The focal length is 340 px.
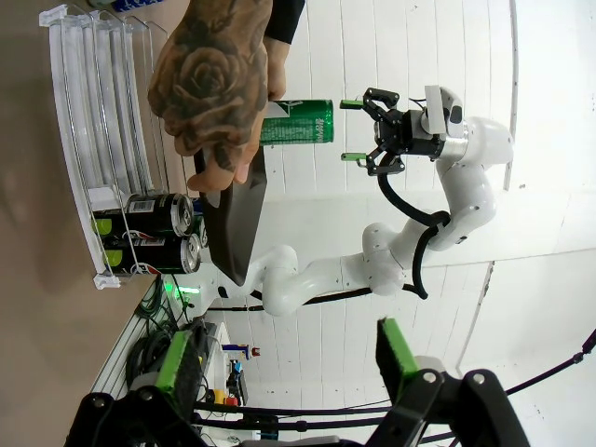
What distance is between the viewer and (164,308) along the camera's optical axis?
0.942 m

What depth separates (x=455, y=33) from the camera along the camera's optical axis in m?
1.660

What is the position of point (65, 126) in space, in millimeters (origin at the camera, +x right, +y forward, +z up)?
(-287, 338, 126)

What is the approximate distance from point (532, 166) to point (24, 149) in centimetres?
267.5

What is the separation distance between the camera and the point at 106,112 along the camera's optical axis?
42.9cm

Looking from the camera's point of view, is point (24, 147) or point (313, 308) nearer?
point (24, 147)

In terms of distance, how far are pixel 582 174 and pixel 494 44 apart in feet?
4.368

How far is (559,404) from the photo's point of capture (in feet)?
6.929

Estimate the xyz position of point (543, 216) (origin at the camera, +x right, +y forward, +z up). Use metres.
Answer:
(1.916, 2.119, 0.083)

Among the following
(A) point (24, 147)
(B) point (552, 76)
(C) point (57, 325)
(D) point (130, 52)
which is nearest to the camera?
(A) point (24, 147)

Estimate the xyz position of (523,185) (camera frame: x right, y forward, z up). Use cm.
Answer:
(166.3, 206.0, 30.3)

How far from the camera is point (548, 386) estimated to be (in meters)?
2.329

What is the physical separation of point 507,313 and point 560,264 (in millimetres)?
678

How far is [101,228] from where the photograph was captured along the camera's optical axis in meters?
0.391

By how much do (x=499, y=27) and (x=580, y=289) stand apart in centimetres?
262.6

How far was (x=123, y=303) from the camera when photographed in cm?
48.8

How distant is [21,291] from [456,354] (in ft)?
10.783

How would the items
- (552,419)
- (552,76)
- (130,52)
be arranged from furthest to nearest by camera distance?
(552,419) > (552,76) > (130,52)

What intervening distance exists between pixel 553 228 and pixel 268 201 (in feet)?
7.404

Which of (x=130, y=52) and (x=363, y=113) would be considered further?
(x=363, y=113)

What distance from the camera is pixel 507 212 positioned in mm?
2104

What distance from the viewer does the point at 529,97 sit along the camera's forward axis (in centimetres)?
180.6

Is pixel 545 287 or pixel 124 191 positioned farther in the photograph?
pixel 545 287
